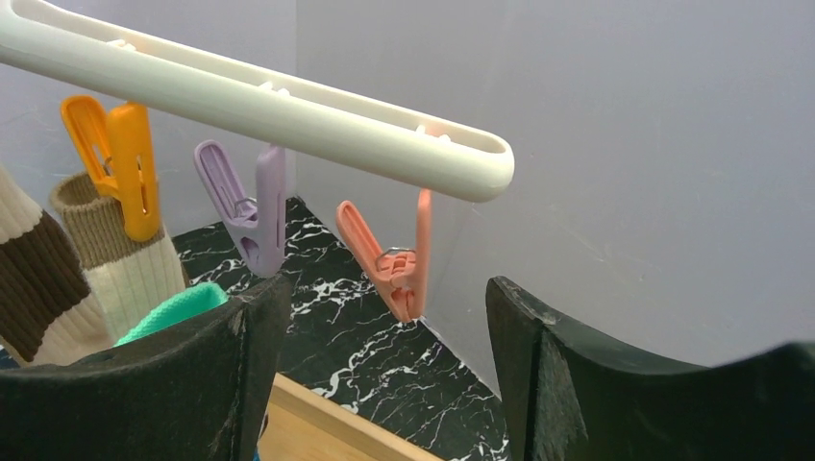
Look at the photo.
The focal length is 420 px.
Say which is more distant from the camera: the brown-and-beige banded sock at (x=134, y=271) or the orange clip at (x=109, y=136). brown-and-beige banded sock
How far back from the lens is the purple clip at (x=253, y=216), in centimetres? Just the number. 15.8
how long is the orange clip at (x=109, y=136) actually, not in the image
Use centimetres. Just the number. 5.5
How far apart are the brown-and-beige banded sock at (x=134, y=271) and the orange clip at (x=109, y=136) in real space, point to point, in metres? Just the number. 0.061
